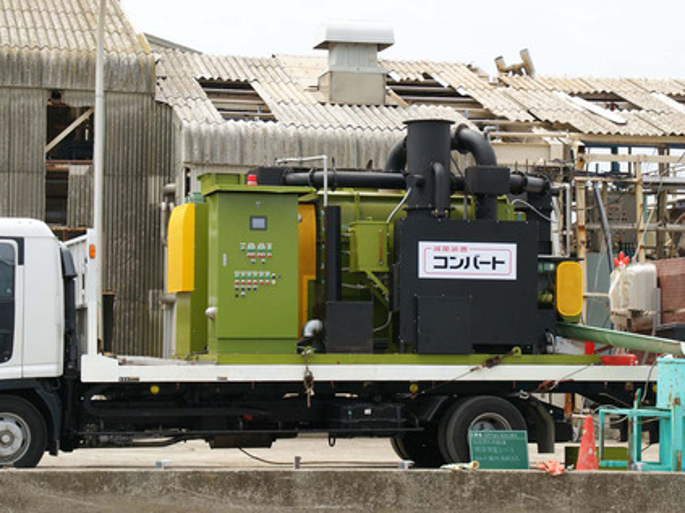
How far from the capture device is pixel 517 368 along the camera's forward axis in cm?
1637

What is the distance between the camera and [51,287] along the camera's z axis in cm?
1536

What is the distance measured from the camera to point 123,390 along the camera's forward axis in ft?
51.5

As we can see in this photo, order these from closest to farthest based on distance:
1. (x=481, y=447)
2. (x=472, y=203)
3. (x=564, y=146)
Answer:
(x=481, y=447) < (x=472, y=203) < (x=564, y=146)

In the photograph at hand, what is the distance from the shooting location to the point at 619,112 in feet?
98.9

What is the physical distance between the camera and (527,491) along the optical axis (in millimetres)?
12514

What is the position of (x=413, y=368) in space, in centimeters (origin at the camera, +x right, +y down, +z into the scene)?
(79, 123, 1609)

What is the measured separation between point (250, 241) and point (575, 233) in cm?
1211

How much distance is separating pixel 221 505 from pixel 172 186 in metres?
15.3

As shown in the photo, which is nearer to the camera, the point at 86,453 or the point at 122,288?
the point at 86,453

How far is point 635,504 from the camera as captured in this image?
12.6m

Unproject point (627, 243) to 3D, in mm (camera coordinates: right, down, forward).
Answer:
(5930, -269, 30131)

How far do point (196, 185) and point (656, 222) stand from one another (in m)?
10.0

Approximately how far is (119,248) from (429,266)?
40.3 feet

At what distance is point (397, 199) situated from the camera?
56.0ft

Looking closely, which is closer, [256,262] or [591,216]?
[256,262]

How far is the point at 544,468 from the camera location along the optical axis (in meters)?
13.2

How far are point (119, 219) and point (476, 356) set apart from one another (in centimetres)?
1273

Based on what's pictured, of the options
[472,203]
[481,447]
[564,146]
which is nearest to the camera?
[481,447]

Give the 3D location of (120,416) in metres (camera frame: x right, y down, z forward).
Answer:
(-2.36, 1.71, 15.60)

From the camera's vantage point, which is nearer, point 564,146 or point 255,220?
point 255,220

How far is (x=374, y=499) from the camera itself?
12.4m

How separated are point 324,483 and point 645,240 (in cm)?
1853
